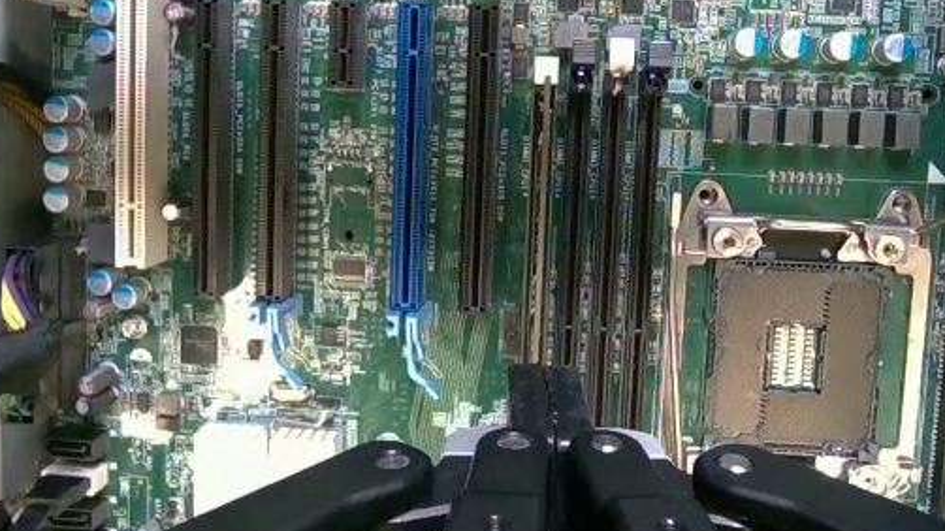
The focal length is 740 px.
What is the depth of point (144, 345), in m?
0.232
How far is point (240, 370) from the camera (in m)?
0.231
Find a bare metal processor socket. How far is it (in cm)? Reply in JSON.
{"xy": [799, 347], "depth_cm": 21.9}
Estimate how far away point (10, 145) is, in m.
0.219
